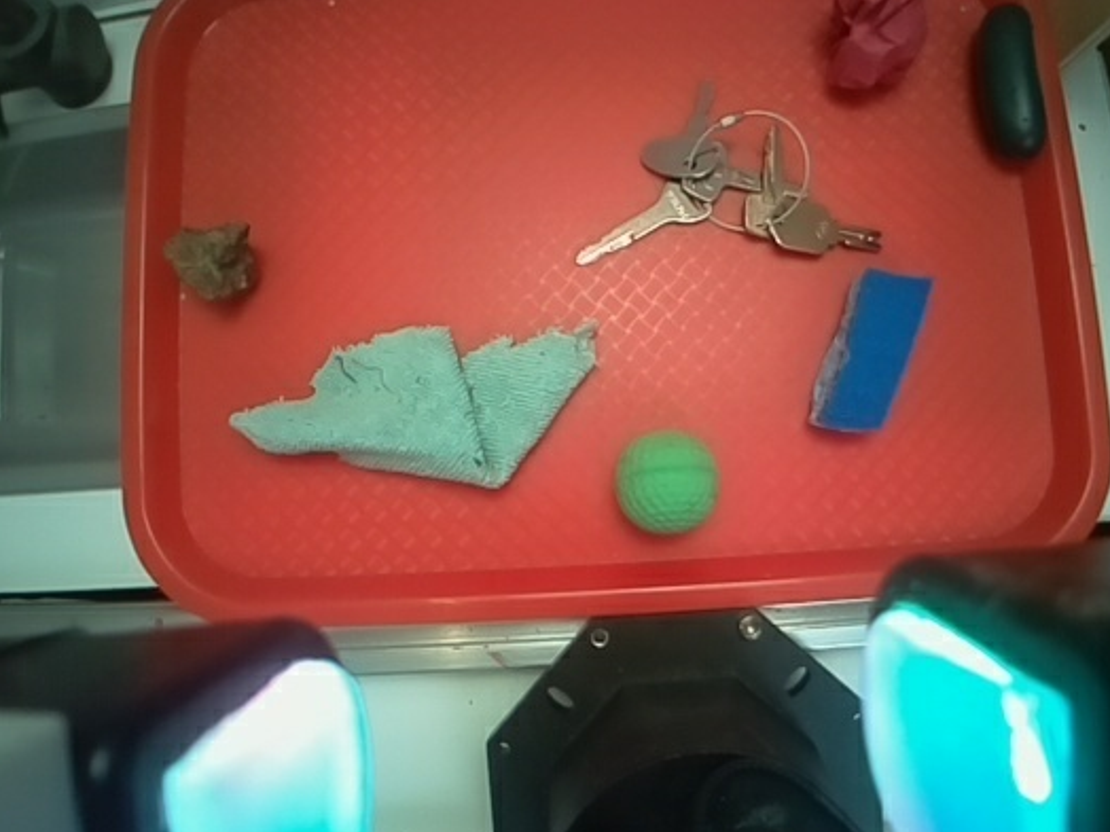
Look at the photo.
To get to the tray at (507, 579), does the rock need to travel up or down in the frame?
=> down
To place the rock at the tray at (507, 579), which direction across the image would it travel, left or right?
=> right
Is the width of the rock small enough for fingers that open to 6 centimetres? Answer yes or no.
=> Yes
